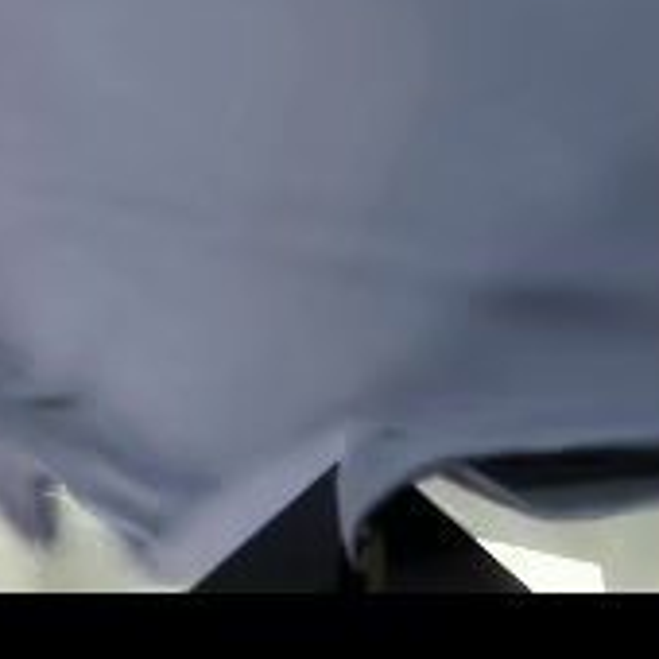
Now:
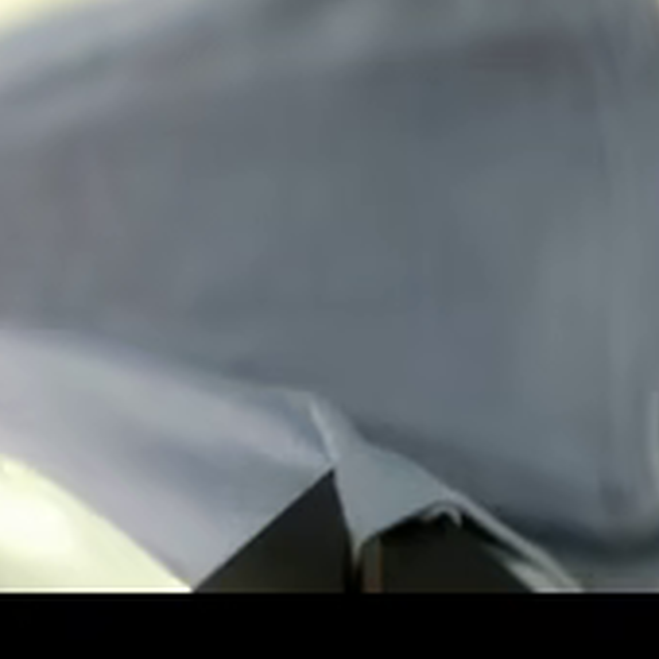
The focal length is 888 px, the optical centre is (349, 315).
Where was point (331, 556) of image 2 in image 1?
on the gripper
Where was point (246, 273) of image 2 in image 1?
[469, 144]
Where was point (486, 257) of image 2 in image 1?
out of view
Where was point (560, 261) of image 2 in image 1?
out of view
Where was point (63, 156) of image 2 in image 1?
[267, 4]
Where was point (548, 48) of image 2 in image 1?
out of view
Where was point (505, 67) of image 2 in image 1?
out of view
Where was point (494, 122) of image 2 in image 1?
out of view
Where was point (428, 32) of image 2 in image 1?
out of view
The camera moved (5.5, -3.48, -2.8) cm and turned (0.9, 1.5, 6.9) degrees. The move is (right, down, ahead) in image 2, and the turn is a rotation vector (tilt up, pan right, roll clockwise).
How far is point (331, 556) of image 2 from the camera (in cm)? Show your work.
In image 1: it moves with the camera, so can't triangulate
Depth ~ 14.6 cm
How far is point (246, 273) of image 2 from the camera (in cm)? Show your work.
In image 1: (469, 144)
Lens distortion: small
Corrected for the turn = (469, 144) rotated by (-0.9, -1.5, -6.9) degrees = (425, 147)
Shift in x = 425 - 246 = 179 px
Pixels from centre = 425 - 349 = 76 px
Depth = (focal length * move right - pixels from centre * move ahead) / shift = (888 * 5.5 - 76 * (-2.8)) / 179 = (4884 - (-212.8)) / 179 = 5096.8 / 179 = 28.5 cm
